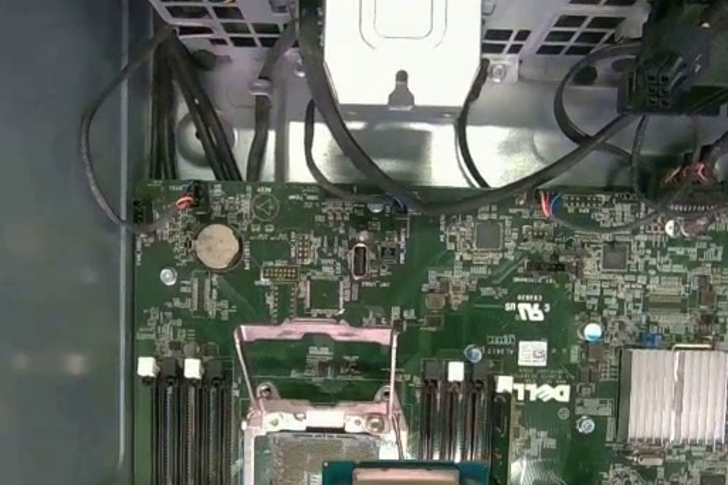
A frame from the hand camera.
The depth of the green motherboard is 25.9 centimetres.
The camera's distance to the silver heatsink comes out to 25.0 centimetres.
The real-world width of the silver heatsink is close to 4.7 centimetres.
